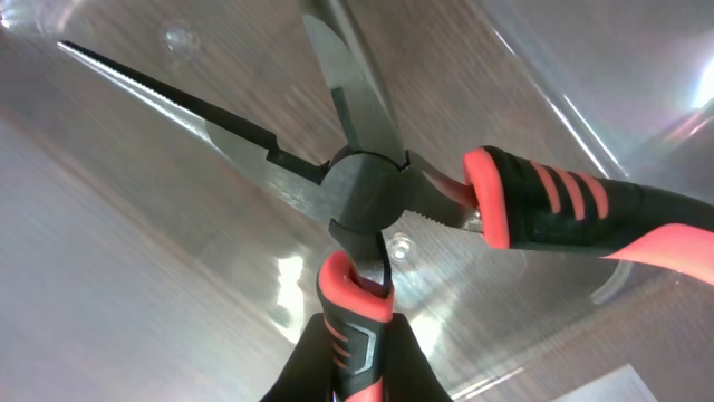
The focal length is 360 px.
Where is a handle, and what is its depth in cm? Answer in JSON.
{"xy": [358, 313], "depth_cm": 7.3}
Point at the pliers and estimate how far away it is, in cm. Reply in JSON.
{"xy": [537, 207], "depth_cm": 6.2}
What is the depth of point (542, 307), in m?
0.163
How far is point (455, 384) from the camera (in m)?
0.188
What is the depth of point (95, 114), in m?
0.151
